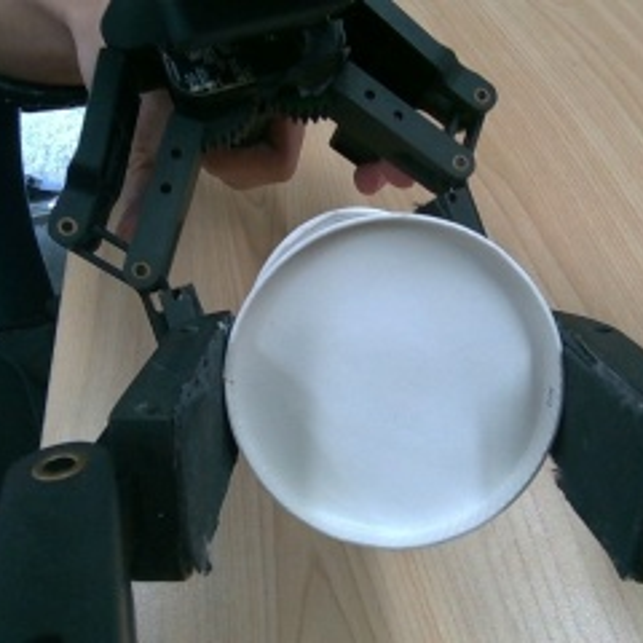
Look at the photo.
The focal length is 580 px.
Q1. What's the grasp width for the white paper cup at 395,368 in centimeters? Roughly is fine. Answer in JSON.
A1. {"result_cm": 5}

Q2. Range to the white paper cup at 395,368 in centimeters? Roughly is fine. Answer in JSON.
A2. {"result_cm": 9}

